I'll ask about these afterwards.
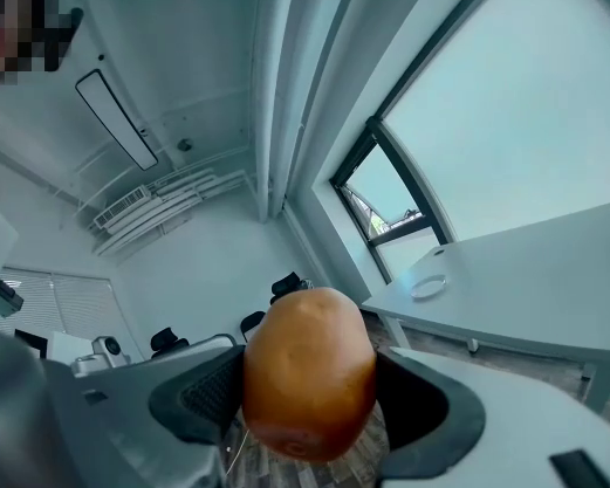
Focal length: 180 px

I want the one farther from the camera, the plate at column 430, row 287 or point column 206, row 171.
point column 206, row 171
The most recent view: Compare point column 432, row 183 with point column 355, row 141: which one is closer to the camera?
point column 432, row 183
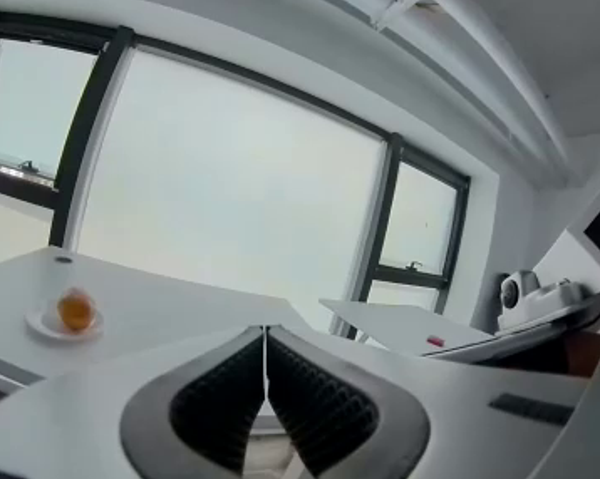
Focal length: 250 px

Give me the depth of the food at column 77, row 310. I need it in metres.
0.35
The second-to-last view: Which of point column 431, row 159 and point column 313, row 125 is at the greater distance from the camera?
point column 313, row 125
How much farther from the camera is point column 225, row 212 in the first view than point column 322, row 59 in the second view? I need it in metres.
1.87
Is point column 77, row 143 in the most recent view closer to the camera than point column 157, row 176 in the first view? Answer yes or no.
Yes.
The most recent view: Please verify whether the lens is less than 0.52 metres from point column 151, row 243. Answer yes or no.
No.
